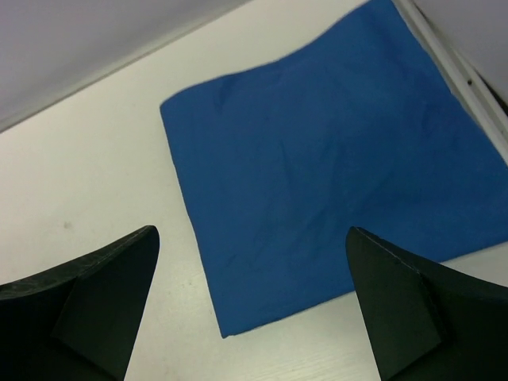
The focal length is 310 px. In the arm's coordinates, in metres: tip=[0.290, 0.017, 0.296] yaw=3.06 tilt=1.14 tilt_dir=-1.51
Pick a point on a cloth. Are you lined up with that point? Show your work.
Cloth: at (327, 139)
Going straight down, the gripper lands at: (310, 254)
Offset right in the picture: about 0.028 m
Offset up in the picture: about 0.146 m
Picture right, in the arm's axes = (cos(yaw), sin(yaw)) = (cos(3.06), sin(3.06)) = (-0.997, 0.082)
Picture up, in the arm's axes = (-sin(yaw), cos(yaw)) = (-0.082, -0.997)
Move = offset right * picture right + offset up * picture up = 0.028 * (-0.997, 0.082) + 0.146 * (-0.082, -0.997) = (-0.040, -0.143) m
Goal = tip + move = (0.290, 0.017) + (-0.040, -0.143) = (0.250, -0.126) m
Length of the move = sqrt((-0.040)^2 + (-0.143)^2) = 0.148 m
Lined up (within 0.02 m)? 0.148 >= 0.02, so no
